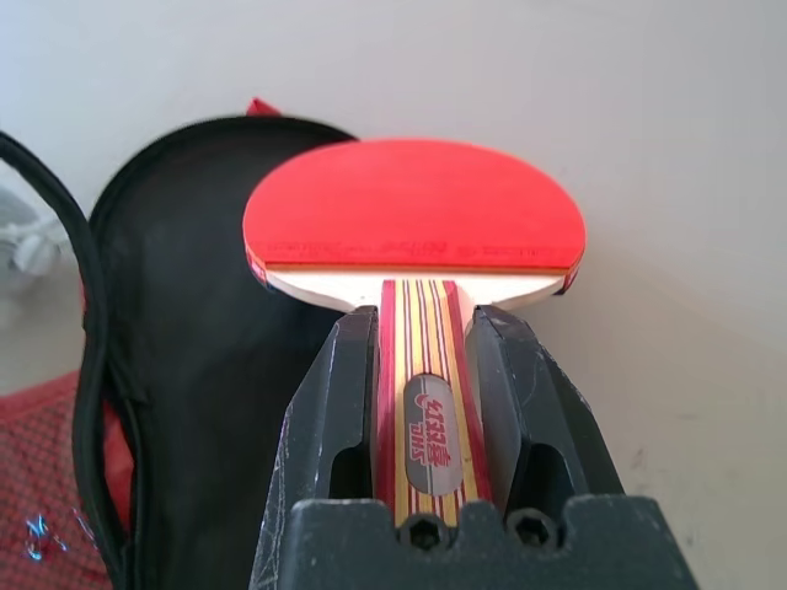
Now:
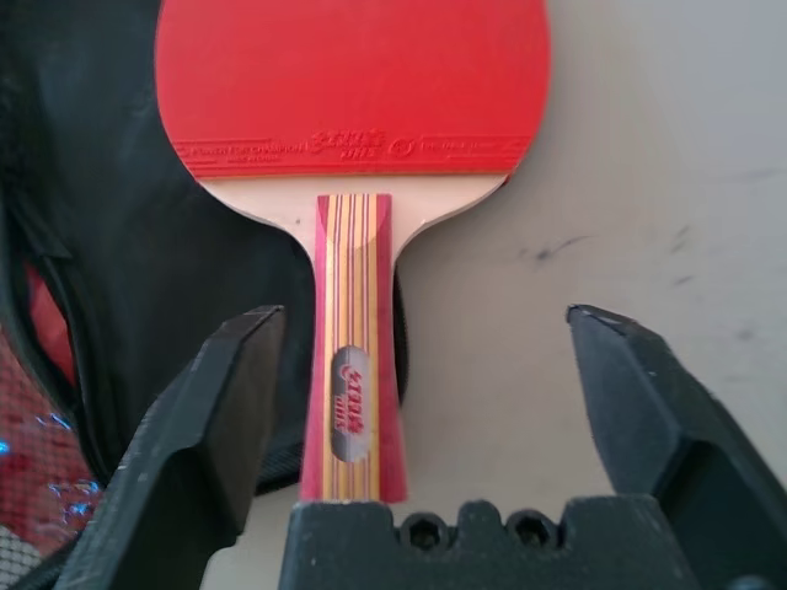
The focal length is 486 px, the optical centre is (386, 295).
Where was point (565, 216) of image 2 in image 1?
hidden
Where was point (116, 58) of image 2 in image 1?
[214, 243]
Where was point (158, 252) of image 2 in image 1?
[221, 407]
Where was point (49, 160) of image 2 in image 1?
[142, 314]
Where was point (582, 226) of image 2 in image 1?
hidden
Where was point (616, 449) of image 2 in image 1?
on the gripper
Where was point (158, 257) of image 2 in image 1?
[221, 411]
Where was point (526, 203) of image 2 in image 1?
hidden
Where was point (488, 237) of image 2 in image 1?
hidden
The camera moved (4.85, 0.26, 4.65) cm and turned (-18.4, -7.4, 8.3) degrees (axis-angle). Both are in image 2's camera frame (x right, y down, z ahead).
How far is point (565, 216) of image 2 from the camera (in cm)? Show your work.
In image 1: hidden, so can't triangulate
Depth by eye ≈ 18.2 cm
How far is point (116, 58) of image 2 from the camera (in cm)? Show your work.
In image 1: (214, 243)
Lens distortion: small
Without the rotation = (214, 243) rotated by (18.4, 7.4, -8.3) degrees = (254, 103)
Disparity in x = 254 − 116 = 138 px
Pixels from centre = 254 − 386 = -132 px
Depth = (focal length × move right − pixels from centre × move ahead) ÷ disparity = (486 × 4.85 − (-132) × 4.65) ÷ 138 = (2357.1 − (-613.8)) ÷ 138 = 2970.9 ÷ 138 = 21.5 cm
